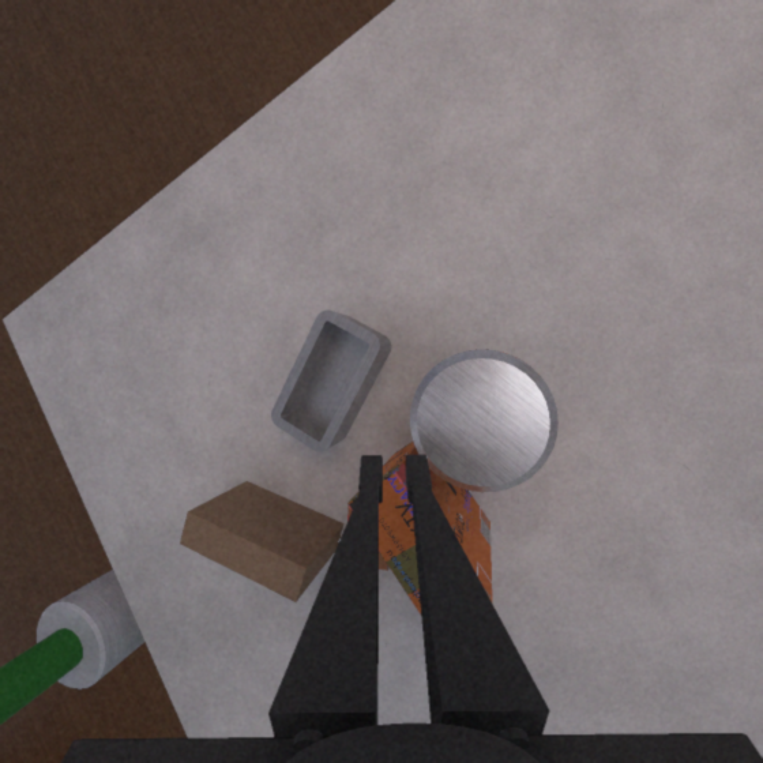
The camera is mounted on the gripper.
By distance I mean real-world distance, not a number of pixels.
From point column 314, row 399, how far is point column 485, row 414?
17.8 centimetres

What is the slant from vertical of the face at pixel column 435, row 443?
90 deg

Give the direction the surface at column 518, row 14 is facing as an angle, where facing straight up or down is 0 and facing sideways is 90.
0 deg

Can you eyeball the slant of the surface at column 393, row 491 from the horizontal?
0 deg

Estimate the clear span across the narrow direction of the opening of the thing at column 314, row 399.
3.8 centimetres

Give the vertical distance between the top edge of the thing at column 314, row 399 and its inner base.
2.7 centimetres

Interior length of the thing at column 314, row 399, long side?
8.2 centimetres

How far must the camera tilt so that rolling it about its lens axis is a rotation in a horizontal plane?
15 deg

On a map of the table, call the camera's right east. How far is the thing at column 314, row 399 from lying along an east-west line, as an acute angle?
62 deg

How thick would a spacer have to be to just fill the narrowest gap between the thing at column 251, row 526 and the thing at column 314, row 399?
6.3 centimetres

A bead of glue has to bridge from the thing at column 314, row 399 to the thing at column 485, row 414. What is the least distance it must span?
4.6 centimetres

